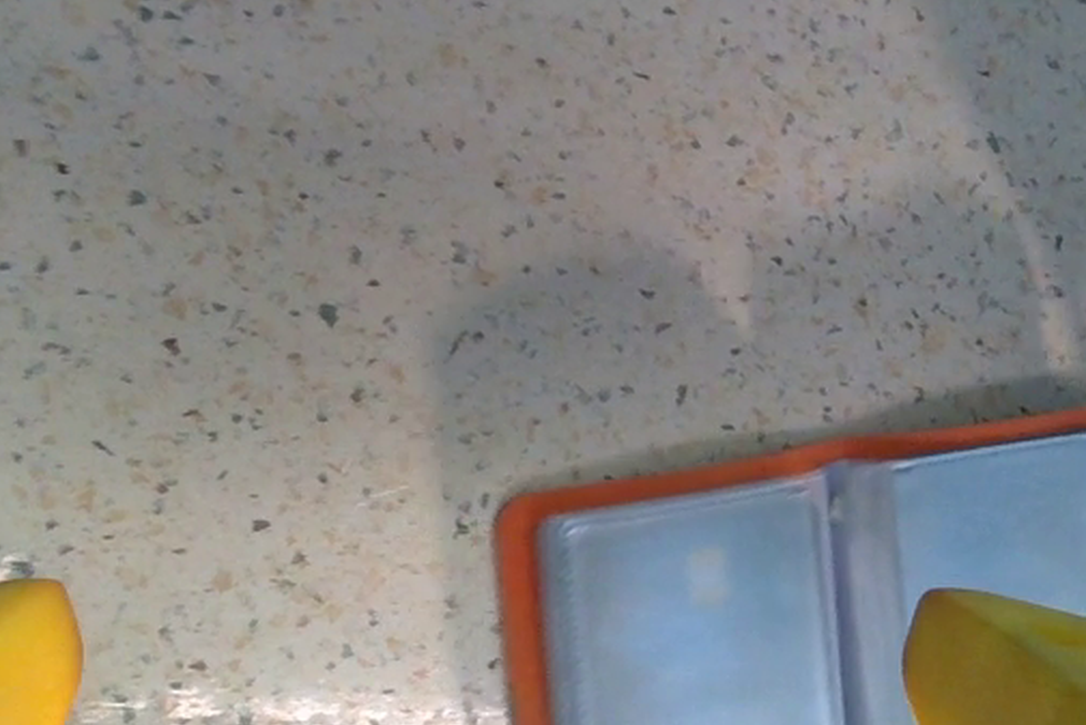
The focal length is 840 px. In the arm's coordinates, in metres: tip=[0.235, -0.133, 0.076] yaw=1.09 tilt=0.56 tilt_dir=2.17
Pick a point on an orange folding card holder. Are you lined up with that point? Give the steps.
Orange folding card holder: pixel (517, 523)
Spot straight below the gripper: (388, 512)
Offset right in the picture ≈ 0.025 m
Offset up in the picture ≈ -0.004 m
Picture right, in the arm's axes = (cos(yaw), sin(yaw)) = (cos(1.09), sin(1.09)) = (0.462, 0.887)
Picture up, in the arm's axes = (-sin(yaw), cos(yaw)) = (-0.887, 0.462)
Move = offset right × picture right + offset up × picture up = 0.025 × (0.462, 0.887) + (-0.004) × (-0.887, 0.462) = (0.015, 0.020) m
Goal = tip + move = (0.235, -0.133) + (0.015, 0.020) = (0.250, -0.113) m
Length of the move = √(0.015² + 0.020²) = 0.025 m
Lined up (within 0.02 m)? 0.025 ≥ 0.02, so no
